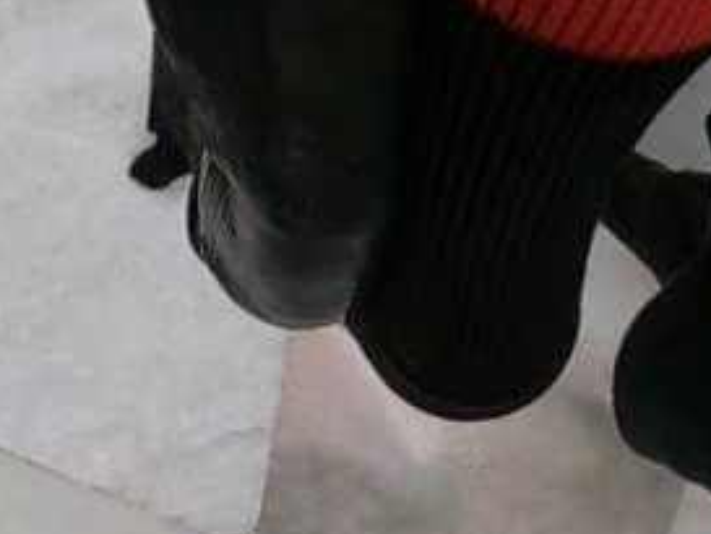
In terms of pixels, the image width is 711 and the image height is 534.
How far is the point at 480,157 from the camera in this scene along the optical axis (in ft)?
0.22

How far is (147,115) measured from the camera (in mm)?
640

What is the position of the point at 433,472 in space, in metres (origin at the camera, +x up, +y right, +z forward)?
(-0.141, 0.054, 0.711)

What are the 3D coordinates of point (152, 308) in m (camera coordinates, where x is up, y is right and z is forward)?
(-0.027, -0.129, 0.671)

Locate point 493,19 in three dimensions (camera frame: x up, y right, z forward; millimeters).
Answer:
(14, 8, 64)

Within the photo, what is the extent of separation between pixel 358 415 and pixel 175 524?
149 millimetres

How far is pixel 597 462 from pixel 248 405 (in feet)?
0.80

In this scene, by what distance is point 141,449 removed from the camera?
0.70 m

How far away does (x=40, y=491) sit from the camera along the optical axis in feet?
2.30

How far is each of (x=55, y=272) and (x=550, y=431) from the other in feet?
1.12

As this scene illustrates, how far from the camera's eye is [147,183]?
650mm

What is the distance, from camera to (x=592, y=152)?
69 millimetres

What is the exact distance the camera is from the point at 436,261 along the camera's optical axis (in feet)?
0.25

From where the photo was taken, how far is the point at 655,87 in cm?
6.7

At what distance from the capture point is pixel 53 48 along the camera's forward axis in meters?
0.63
